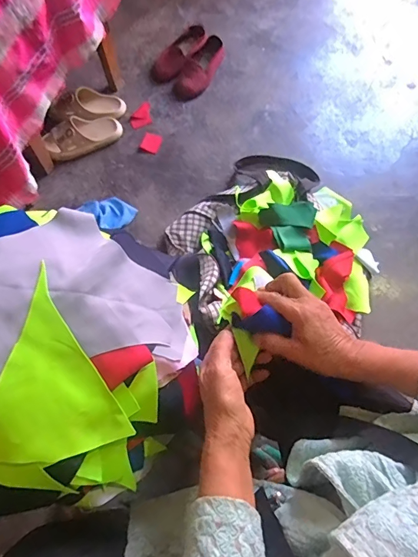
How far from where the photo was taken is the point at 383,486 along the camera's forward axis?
35.8 cm

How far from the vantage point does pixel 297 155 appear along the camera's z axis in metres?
1.15

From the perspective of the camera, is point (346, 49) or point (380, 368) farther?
point (346, 49)

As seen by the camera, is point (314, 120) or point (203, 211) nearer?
point (203, 211)

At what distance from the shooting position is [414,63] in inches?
49.78

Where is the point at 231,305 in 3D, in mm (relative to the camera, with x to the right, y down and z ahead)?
(27, 34, 505)

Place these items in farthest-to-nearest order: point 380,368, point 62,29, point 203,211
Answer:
1. point 203,211
2. point 62,29
3. point 380,368

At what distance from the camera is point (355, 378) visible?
419 mm

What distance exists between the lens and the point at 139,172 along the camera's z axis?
3.625ft

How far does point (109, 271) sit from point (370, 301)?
694 millimetres

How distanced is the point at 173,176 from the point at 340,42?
0.76 m

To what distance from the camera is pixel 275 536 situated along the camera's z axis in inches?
14.43

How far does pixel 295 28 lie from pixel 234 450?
4.593ft

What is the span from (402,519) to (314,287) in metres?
0.64

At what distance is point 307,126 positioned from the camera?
118.8 cm

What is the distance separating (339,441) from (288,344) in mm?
110

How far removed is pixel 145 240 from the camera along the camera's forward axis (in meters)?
1.02

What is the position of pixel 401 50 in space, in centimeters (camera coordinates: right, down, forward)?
(61.6, -72.8, 130.2)

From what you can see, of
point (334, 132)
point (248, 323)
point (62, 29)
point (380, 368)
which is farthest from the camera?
point (334, 132)

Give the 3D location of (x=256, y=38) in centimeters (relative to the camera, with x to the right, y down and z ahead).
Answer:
(15.0, -76.0, 129.3)

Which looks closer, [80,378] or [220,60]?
[80,378]

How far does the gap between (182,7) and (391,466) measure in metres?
1.47

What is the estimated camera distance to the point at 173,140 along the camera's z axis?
1141 mm
